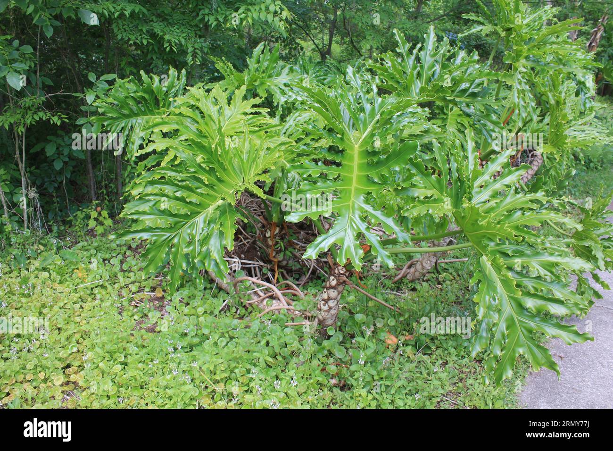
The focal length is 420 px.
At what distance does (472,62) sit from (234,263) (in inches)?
92.0

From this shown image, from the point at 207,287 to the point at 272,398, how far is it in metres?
1.34

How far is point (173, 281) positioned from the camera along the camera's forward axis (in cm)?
210

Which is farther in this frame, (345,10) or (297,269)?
(345,10)

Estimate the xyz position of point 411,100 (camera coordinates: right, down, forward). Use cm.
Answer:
(52, -62, 208)

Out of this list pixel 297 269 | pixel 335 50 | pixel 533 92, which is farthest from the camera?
pixel 335 50

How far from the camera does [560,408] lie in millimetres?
2418

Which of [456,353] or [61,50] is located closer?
[456,353]

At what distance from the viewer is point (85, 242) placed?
387 cm

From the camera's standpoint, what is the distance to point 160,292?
327cm

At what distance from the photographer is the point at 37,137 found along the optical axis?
4215 millimetres

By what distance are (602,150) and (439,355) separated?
6010 mm

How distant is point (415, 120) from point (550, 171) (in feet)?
5.99

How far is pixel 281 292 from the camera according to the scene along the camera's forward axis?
128 inches

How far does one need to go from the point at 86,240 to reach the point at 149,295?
49.9 inches

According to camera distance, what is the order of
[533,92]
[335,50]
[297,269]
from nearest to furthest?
[297,269] → [533,92] → [335,50]

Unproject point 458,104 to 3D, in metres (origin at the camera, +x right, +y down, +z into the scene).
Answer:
(1.07, -0.85, 2.95)

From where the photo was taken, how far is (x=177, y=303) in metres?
3.04

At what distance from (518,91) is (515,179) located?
3.69 ft

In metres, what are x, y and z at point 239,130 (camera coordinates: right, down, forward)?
(-0.46, -0.65, 2.90)

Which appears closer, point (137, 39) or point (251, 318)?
point (251, 318)

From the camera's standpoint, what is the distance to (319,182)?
2043 mm

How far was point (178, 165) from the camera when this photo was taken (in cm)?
292
